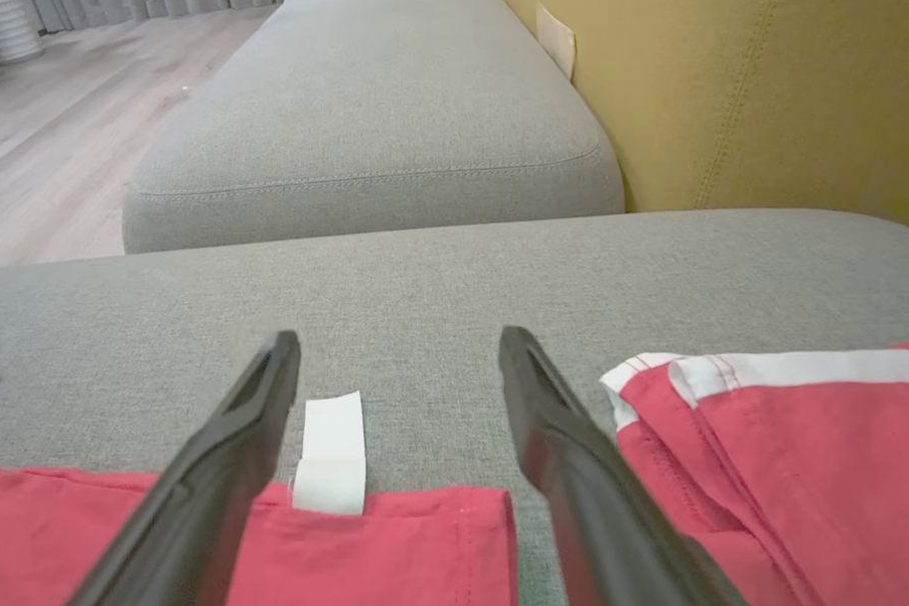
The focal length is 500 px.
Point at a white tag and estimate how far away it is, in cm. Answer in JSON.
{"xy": [330, 451], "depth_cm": 20.2}
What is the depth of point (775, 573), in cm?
13.7
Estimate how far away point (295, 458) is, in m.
0.200
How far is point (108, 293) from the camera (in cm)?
32.0
